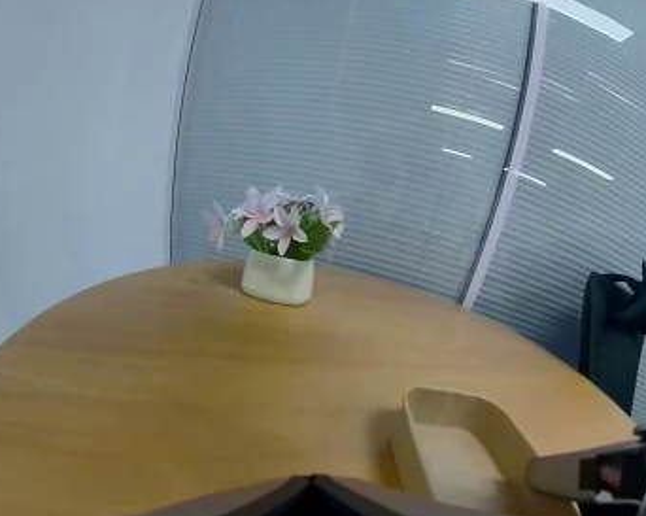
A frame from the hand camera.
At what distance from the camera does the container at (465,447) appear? About 202 mm.
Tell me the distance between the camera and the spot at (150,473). About 121 mm.
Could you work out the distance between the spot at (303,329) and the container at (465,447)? About 238 mm.
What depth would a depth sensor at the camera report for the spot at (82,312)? About 281 mm.
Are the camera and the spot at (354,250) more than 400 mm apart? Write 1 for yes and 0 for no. 1
